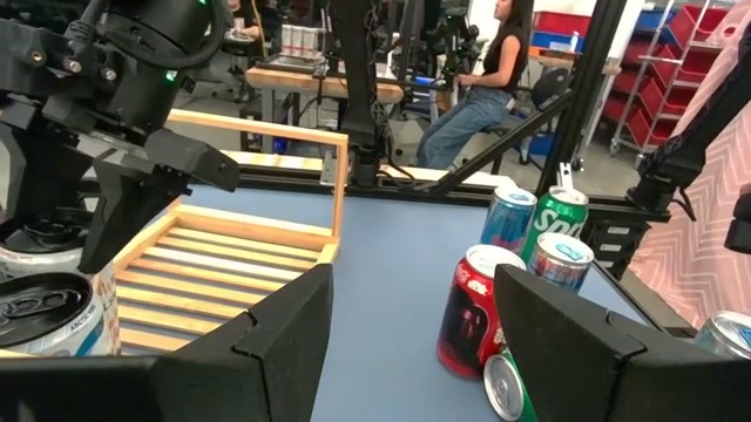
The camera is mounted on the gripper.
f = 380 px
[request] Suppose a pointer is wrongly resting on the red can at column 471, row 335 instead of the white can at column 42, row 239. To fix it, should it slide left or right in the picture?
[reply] Left
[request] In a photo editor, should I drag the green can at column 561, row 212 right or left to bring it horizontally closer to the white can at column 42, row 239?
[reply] Left
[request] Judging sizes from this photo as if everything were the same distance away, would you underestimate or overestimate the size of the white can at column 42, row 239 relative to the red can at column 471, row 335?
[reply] Overestimate
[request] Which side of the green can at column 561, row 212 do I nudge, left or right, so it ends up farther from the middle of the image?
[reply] Left
